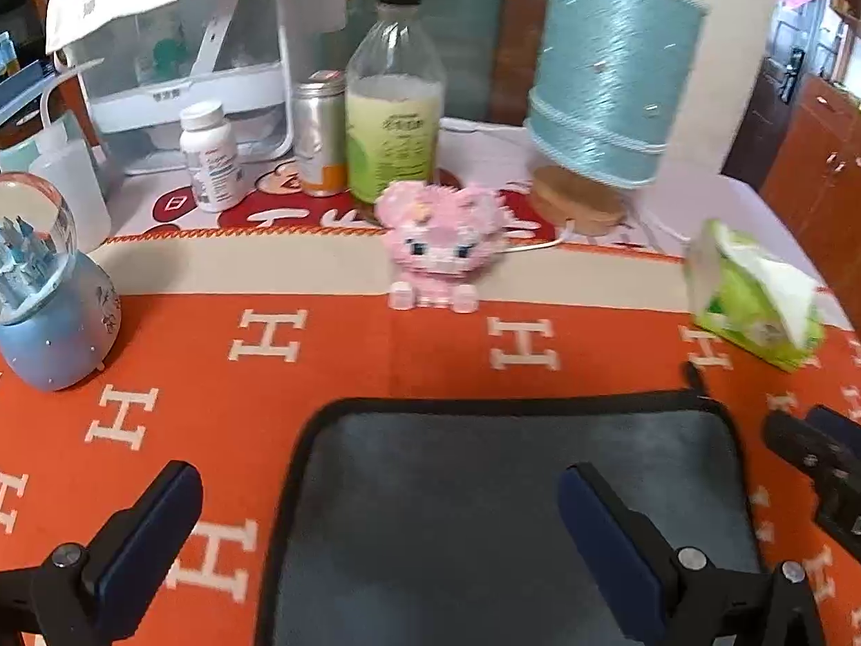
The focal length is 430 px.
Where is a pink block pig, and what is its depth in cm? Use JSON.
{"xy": [445, 233], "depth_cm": 25.2}
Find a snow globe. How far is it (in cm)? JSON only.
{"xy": [15, 264], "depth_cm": 19.1}
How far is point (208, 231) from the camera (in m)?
0.35
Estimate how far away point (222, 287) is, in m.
0.31
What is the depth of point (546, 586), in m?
0.17
